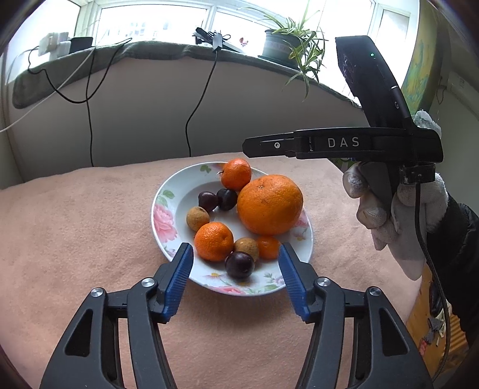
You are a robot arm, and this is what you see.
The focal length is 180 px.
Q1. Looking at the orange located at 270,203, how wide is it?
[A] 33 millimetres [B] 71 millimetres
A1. [B]

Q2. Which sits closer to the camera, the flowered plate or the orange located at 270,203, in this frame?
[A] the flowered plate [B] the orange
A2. [B]

